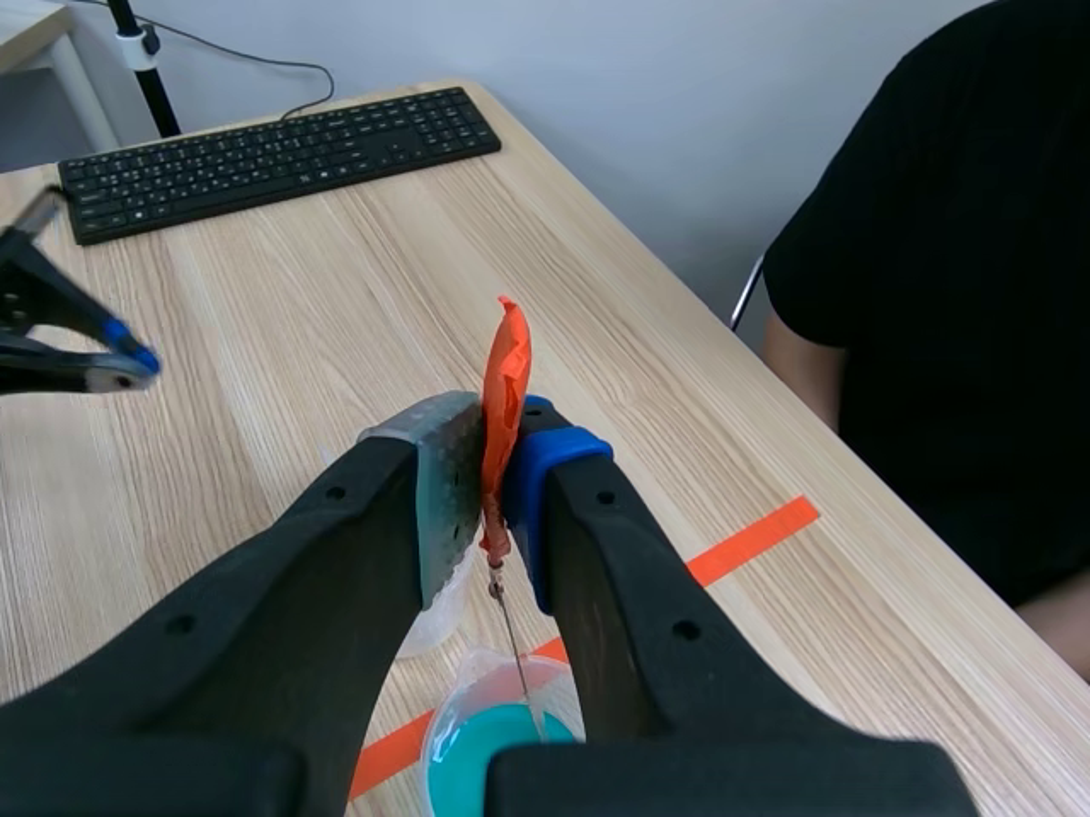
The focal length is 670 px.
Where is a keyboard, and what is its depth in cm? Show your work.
Position in the image: (157, 186)
Edges: (71, 204), (477, 112)
Size in the image = sqrt((477 - 71)**2 + (204 - 112)**2) = 416 px
Physical size ~ 41.0 cm
Depth = focal length * physical size / size in the image = 670 * 41.0 / 416 = 66.0 cm
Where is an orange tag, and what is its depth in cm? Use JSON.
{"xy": [508, 358], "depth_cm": 11.0}
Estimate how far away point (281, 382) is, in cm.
52.0
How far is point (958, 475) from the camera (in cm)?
55.9
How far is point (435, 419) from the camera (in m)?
0.111
